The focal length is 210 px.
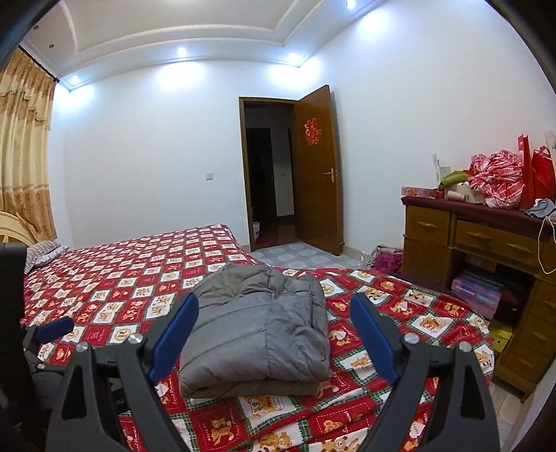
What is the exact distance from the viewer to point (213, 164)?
234.5cm

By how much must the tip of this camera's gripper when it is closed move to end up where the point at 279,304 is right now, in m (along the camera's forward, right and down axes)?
(0.194, 0.010, 0.061)

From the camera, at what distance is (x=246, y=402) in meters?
0.23

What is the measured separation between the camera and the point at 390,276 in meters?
0.52

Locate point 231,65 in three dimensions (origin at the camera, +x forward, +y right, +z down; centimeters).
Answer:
(212.0, -54.4, -228.2)

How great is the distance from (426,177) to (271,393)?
171.2 centimetres

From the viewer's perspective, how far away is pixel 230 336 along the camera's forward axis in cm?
25.8

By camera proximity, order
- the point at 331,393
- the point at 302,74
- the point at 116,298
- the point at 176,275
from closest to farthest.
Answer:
the point at 331,393
the point at 116,298
the point at 176,275
the point at 302,74

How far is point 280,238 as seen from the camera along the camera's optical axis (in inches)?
134.00

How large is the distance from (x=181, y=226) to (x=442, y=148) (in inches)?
103.64

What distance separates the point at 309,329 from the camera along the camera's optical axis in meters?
0.26

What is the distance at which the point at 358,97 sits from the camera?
1.70 metres

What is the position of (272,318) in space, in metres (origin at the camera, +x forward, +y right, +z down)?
(0.280, -0.001, 0.105)

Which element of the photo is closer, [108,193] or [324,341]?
[324,341]

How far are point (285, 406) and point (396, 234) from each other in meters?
1.82

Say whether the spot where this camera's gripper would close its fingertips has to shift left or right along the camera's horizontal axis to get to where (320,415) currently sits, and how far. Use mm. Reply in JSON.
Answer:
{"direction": "right", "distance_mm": 55}

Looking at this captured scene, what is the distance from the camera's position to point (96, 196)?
1837 millimetres

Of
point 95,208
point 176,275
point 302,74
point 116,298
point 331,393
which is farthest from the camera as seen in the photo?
point 302,74

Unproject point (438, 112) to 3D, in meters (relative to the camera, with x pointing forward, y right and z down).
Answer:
(1.021, 1.206, -0.930)

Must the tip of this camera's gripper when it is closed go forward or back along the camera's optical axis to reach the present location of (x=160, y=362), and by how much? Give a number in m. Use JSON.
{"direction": "back", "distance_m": 0.057}

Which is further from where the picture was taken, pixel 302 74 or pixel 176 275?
pixel 302 74

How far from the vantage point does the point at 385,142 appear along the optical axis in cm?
157.7

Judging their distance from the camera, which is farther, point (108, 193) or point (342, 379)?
point (108, 193)

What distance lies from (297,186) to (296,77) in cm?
167.4

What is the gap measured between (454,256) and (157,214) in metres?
2.61

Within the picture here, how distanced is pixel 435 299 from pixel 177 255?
972 millimetres

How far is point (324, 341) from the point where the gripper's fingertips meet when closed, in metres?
0.16
